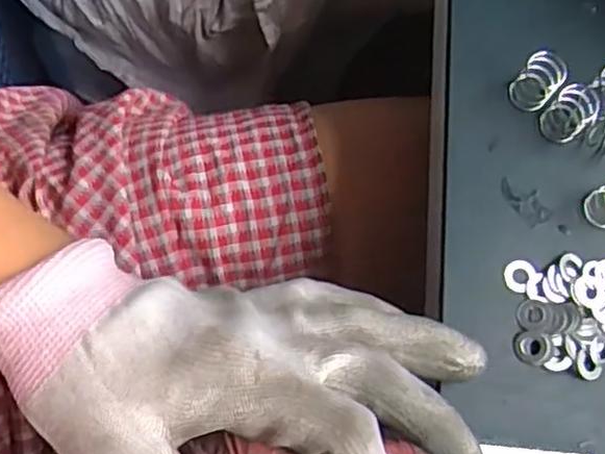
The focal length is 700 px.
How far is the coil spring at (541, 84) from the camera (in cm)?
26.4
